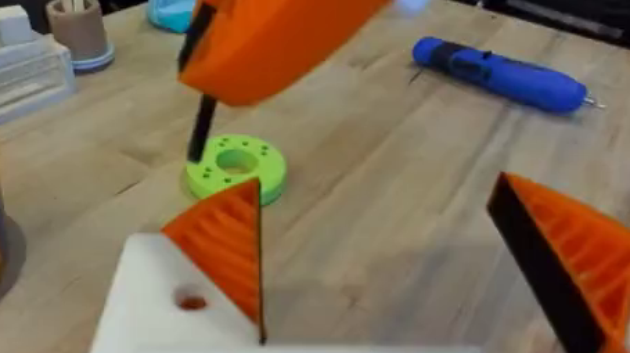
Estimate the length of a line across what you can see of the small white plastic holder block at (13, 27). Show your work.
Actual size: about 3.7 cm
Endpoints: (8, 7), (17, 44)
Apparent size = sqrt((17 - 8)^2 + (44 - 7)^2) = 38 px
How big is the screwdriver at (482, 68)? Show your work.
Actual size: about 23.6 cm
Endpoints: (415, 46), (601, 107)
Apparent size = sqrt((601 - 415)^2 + (107 - 46)^2) = 196 px
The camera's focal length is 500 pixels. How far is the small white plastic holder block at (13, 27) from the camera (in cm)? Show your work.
Depth = focal length * actual size / apparent size = 500 * 3.7 / 38 = 48.7 cm
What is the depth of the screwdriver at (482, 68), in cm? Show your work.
Depth = focal length * actual size / apparent size = 500 * 23.6 / 196 = 60.2 cm
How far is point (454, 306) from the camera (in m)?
0.359
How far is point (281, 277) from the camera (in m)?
0.370
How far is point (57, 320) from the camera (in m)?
0.327
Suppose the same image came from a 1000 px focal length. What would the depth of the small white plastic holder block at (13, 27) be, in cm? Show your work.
Depth = focal length * actual size / apparent size = 1000 * 3.7 / 38 = 97.4 cm
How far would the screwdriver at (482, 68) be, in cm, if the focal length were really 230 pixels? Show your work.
Depth = focal length * actual size / apparent size = 230 * 23.6 / 196 = 27.7 cm
